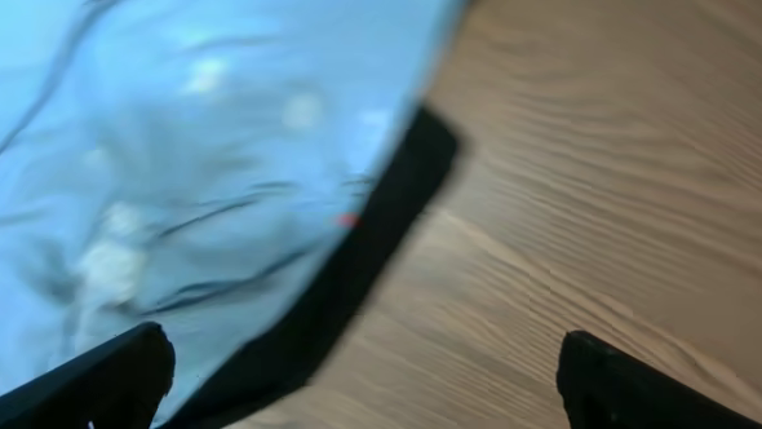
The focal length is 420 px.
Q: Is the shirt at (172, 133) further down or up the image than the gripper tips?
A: up
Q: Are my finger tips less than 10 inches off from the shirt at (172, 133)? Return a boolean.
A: true
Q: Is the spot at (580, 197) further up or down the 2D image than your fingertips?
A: up
